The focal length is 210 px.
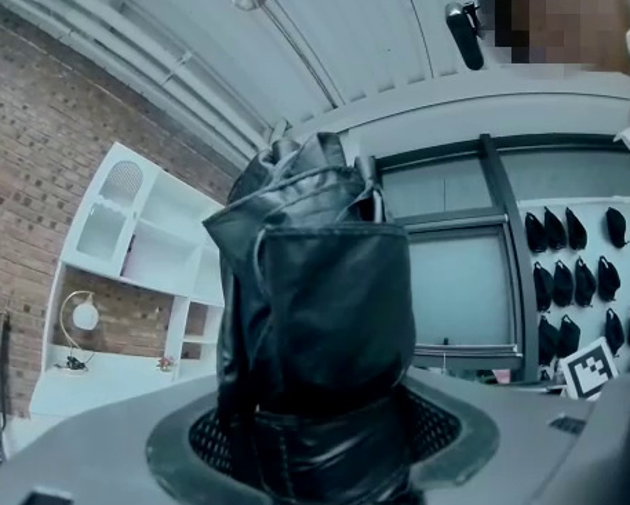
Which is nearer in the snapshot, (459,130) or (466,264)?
(466,264)

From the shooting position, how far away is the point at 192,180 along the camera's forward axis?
152.6 centimetres

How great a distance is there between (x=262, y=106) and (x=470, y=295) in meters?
2.21

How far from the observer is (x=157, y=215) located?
121.7 centimetres

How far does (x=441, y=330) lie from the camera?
107.6 centimetres

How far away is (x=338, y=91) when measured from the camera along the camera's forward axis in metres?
1.48

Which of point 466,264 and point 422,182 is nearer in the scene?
point 466,264

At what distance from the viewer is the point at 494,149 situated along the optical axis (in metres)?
1.13

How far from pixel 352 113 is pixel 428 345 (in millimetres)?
1776

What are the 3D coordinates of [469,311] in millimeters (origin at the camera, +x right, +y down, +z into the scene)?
(908, 339, 1021)

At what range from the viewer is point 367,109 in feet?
4.77

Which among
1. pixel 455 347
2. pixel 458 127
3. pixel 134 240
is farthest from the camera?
pixel 458 127

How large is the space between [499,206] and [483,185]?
1.148ft

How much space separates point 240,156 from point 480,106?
1939 millimetres

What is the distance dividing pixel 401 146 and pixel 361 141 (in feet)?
1.14

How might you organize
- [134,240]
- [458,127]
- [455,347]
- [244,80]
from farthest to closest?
[244,80] → [458,127] → [134,240] → [455,347]

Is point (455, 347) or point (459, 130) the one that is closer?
point (455, 347)

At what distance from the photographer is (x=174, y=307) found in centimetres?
121.7

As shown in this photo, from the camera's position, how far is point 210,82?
4.556ft

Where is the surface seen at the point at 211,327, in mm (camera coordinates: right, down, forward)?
(-750, 535, 1368)

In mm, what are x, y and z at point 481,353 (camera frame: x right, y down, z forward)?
(887, 535, 848)

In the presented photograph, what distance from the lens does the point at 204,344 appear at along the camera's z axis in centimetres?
136.0

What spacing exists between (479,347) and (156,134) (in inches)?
100.15
